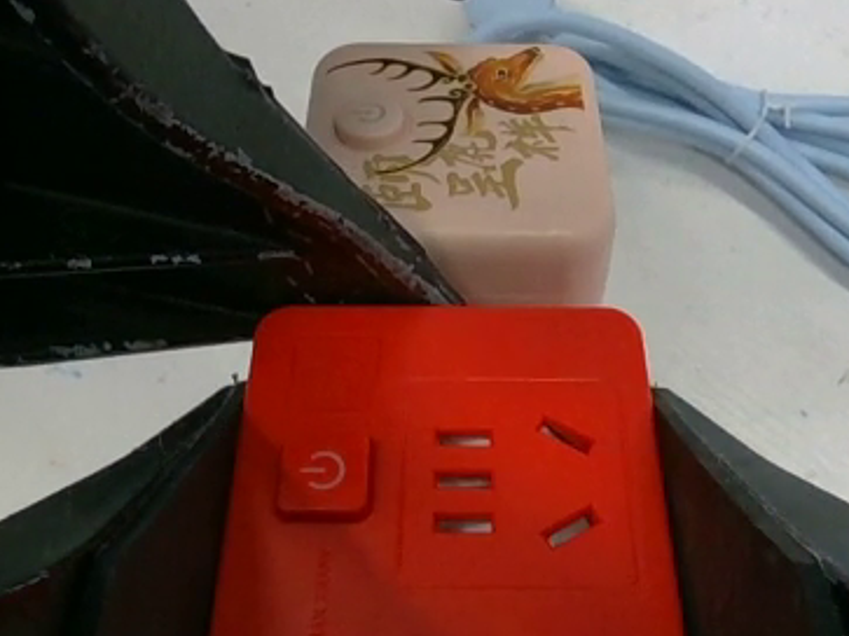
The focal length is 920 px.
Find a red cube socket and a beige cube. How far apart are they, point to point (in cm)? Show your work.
Red cube socket: pixel (447, 588), depth ≈ 11.4 cm
Beige cube: pixel (473, 139), depth ≈ 16.6 cm
Gap across the image ≈ 6.5 cm
Depth gap = 16.6 − 11.4 = 5.2 cm
Straight-line distance = √(gap across the image² + depth gap²) = √(6.5² + 5.2²) = 8.3 cm
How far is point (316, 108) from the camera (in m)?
0.171
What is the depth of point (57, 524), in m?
0.090
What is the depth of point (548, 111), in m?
0.171
